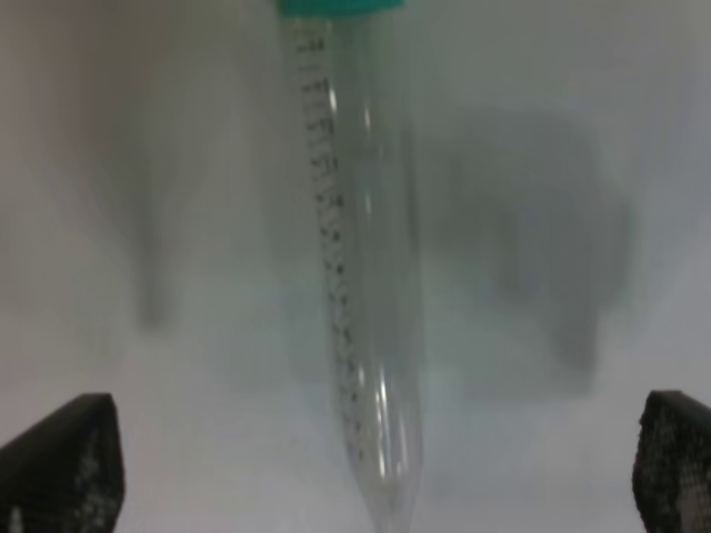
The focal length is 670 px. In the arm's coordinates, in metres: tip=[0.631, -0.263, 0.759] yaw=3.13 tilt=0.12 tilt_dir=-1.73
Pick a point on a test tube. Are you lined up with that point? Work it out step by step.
Test tube: at (361, 278)
Where the gripper would land: (370, 365)
Error right in the picture ≈ -0.001 m
Error up in the picture ≈ 0.020 m
Picture right, in the arm's axes = (cos(yaw), sin(yaw)) = (cos(3.13), sin(3.13)) = (-1.000, 0.012)
Picture up, in the arm's axes = (-sin(yaw), cos(yaw)) = (-0.012, -1.000)
Move = error right * picture right + error up * picture up = -0.001 * (-1.000, 0.012) + 0.020 * (-0.012, -1.000) = (0.001, -0.020) m
Goal = tip + move = (0.631, -0.263) + (0.001, -0.020) = (0.632, -0.283) m
Distance to move = sqrt(0.001^2 + (-0.020)^2) = 0.02002 m
Lined up (within 0.02 m)? 0.02002 >= 0.02, so no
